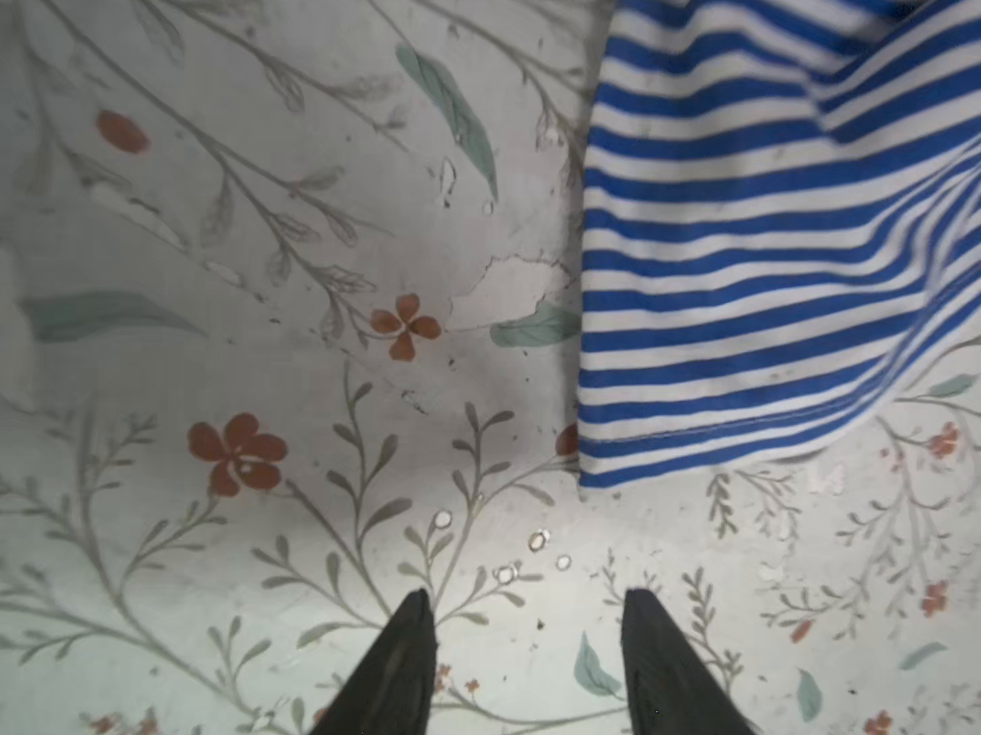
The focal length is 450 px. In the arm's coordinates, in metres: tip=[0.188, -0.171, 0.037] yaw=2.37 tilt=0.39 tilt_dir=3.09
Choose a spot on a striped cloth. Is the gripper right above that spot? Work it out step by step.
Striped cloth: at (856, 125)
Spot straight below the gripper: (497, 528)
Gap right in the image ≈ 0.091 m
Gap up in the image ≈ 0.100 m
Image right, in the arm's axes = (cos(yaw), sin(yaw)) = (cos(2.37), sin(2.37)) = (-0.717, 0.697)
Image up, in the arm's axes = (-sin(yaw), cos(yaw)) = (-0.697, -0.717)
Move = gap right × image right + gap up × image up = 0.091 × (-0.717, 0.697) + 0.100 × (-0.697, -0.717) = (-0.135, -0.008) m
Goal = tip + move = (0.188, -0.171) + (-0.135, -0.008) = (0.053, -0.179) m
Distance to move = √((-0.135)² + (-0.008)²) = 0.135 m
Lined up (within 0.02 m)? 0.135 ≥ 0.02, so no
